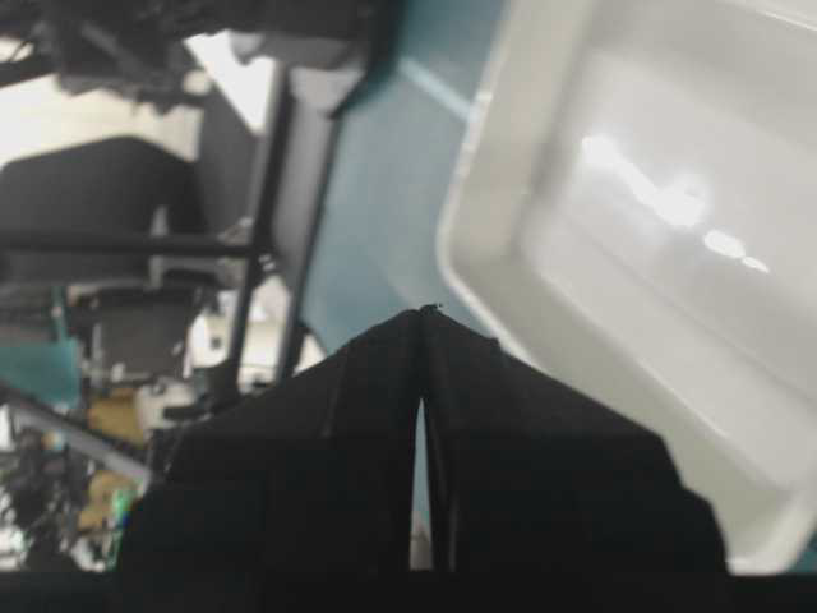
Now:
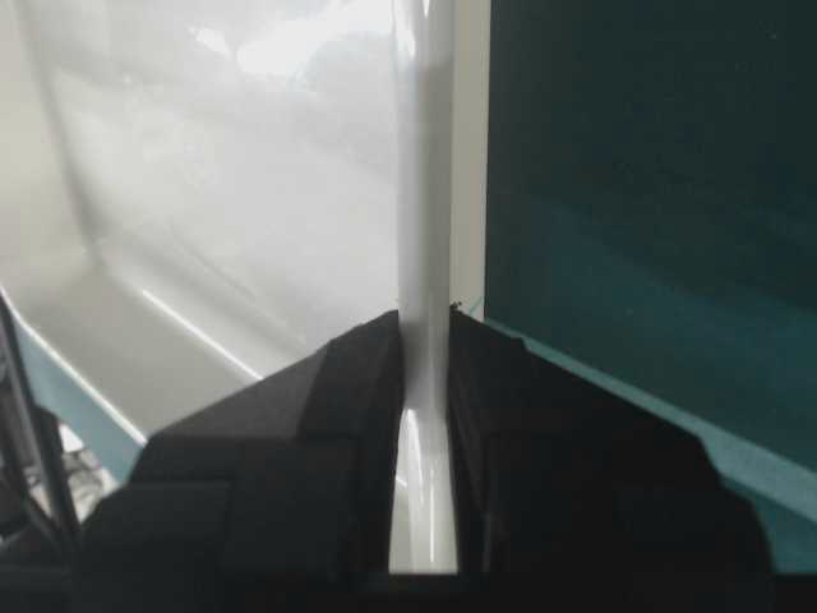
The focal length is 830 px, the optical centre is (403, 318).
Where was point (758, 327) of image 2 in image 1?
out of view
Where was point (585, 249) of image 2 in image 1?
out of view
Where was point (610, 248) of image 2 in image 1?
out of view
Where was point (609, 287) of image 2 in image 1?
out of view
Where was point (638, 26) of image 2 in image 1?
out of view
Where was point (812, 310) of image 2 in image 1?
out of view
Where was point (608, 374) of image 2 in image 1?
out of view
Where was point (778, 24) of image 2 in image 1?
out of view
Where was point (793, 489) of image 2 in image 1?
out of view
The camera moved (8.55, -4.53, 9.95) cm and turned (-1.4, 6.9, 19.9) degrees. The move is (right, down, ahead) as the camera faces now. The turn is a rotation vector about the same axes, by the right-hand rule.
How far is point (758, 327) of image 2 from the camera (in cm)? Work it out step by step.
In image 1: out of view, so can't triangulate
Depth by eye ≈ 17.9 cm
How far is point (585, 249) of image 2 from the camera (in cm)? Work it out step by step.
In image 1: out of view, so can't triangulate
Depth by eye ≈ 20.9 cm
